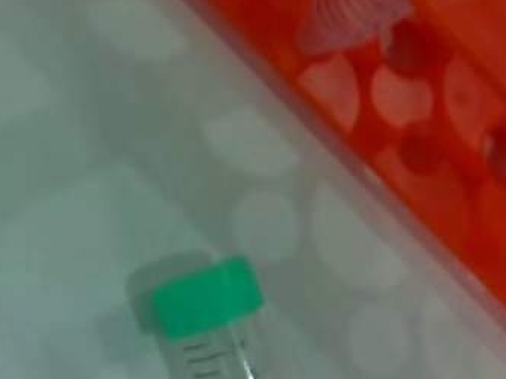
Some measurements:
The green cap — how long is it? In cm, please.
approximately 2.2 cm

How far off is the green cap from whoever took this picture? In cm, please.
approximately 18.0 cm

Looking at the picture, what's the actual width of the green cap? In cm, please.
approximately 1.1 cm

